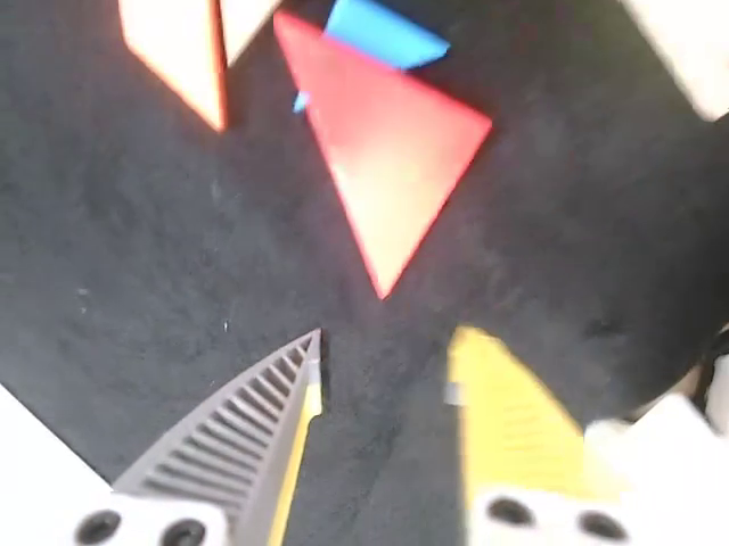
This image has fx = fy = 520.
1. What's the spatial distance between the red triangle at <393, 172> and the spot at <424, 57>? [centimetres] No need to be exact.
Approximately 3 cm.
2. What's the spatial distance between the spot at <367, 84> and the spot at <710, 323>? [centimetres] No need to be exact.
Approximately 16 cm.
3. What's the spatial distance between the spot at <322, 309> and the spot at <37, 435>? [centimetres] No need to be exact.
Approximately 14 cm.
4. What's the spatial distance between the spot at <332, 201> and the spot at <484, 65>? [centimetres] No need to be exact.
Approximately 6 cm.
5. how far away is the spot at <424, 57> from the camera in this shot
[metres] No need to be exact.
Roughly 0.15 m from the viewpoint.
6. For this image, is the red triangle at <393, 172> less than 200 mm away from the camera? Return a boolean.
true
